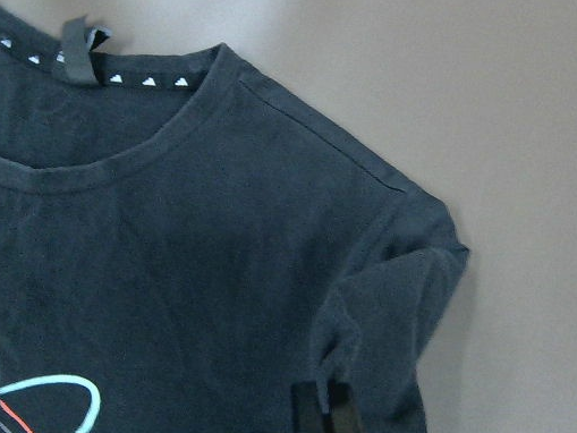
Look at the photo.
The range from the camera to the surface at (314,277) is 284 mm.
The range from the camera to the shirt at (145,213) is 302 mm.
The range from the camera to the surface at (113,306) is 283 mm.
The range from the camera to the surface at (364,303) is 213 mm.
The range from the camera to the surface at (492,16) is 347 mm.
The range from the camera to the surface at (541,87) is 332 mm.
